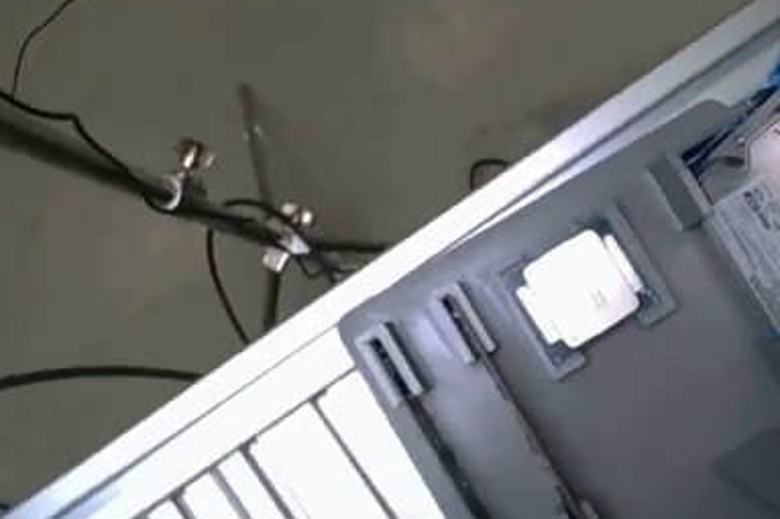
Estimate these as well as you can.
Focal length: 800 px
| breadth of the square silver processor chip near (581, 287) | 5.0 centimeters |
